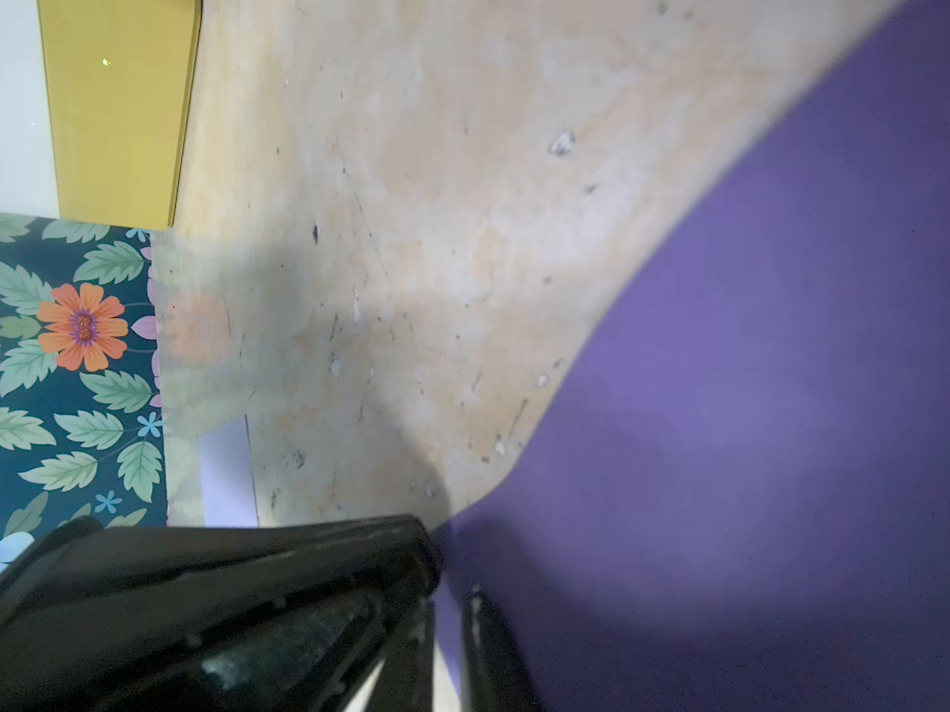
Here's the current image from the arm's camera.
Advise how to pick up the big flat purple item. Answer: Lift it gently by an edge
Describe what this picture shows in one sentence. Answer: A dark gripper reaches over a worn, scuffed tan surface with a large purple sheet on one side and a yellow item and a floral-patterned item on the other.
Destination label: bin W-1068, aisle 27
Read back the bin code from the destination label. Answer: The bin code is W-1068.
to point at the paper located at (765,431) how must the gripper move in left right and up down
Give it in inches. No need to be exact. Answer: Move 2 inches to the right and 2 inches up to align with the paper located at (765,431).
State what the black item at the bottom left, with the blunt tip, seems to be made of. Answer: Probably plastic or rubber
